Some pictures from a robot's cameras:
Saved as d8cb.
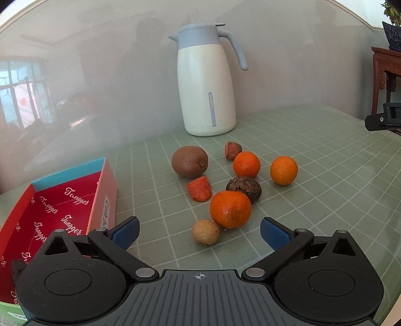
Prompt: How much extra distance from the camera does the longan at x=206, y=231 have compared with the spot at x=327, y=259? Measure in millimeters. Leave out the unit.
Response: 108

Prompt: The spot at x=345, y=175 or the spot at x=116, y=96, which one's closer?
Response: spot at x=345, y=175

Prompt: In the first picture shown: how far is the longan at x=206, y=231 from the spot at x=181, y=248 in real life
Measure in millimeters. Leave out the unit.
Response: 34

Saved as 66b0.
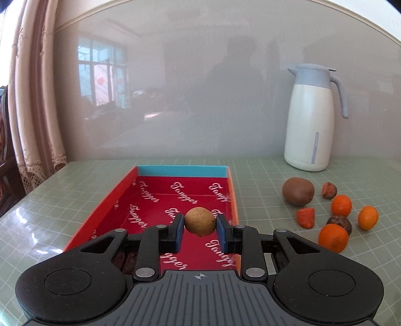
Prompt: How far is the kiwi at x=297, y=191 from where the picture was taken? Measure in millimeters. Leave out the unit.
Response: 269

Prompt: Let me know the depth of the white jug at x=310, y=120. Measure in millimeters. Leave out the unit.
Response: 360

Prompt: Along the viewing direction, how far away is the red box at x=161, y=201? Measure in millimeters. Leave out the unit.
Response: 315

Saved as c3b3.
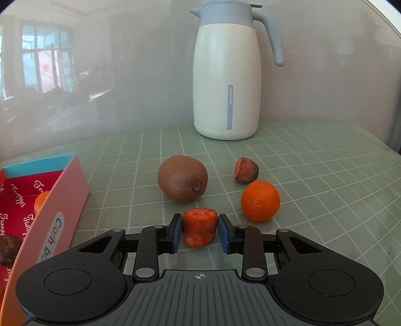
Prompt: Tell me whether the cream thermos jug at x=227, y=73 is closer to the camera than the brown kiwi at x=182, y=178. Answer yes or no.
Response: no

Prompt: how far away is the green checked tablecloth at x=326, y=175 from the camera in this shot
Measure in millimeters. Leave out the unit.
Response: 232

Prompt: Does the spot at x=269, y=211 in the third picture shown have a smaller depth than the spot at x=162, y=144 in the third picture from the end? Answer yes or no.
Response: yes

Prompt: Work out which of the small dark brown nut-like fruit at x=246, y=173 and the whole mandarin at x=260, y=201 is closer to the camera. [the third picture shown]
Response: whole mandarin

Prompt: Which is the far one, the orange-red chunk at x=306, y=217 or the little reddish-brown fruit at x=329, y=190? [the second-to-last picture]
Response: little reddish-brown fruit

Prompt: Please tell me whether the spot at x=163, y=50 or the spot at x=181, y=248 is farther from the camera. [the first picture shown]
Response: spot at x=163, y=50

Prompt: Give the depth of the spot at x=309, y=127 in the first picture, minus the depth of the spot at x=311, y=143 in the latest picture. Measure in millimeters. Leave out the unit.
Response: 80

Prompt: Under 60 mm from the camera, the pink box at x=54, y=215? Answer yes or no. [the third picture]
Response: no

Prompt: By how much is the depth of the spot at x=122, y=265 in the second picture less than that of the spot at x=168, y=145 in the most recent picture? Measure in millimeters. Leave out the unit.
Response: 240

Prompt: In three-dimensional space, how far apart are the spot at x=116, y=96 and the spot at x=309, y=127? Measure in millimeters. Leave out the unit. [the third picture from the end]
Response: 491

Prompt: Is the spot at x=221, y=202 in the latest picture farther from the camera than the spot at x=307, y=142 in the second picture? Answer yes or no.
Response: no

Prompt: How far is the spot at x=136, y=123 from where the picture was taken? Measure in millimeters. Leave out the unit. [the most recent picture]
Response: 399

